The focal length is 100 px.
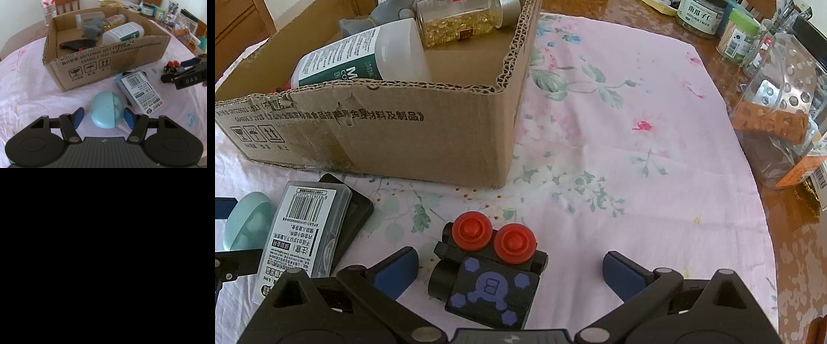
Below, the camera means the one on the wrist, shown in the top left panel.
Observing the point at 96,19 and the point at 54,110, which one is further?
the point at 96,19

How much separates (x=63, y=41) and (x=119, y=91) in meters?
0.210

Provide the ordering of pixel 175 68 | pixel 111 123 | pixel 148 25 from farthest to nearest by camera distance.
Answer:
pixel 148 25, pixel 175 68, pixel 111 123

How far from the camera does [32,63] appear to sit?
0.220m

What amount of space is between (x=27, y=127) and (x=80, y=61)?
0.106m

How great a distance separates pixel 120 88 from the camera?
0.184m

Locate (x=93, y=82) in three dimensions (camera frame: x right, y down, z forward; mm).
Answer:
(-19, -2, 189)

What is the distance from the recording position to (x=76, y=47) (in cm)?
20.7

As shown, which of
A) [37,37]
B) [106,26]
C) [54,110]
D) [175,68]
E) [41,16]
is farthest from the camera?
[41,16]

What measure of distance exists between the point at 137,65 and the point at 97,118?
13.9 cm

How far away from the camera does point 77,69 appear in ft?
0.478

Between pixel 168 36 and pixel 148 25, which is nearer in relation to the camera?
pixel 168 36

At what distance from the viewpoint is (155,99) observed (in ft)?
0.494

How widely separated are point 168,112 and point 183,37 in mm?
353

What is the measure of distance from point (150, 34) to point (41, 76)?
291 mm

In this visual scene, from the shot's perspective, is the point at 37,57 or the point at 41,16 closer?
the point at 37,57

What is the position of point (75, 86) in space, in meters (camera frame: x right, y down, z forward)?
(-0.051, 0.004, 0.175)

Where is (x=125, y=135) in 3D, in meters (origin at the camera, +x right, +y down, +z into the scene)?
(0.033, 0.079, 0.138)

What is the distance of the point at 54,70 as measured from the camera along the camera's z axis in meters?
0.128

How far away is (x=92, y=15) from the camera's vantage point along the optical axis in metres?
0.264

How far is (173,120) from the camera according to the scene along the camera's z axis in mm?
148

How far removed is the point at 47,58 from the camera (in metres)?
0.127

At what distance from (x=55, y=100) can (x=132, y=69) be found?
6.49 inches
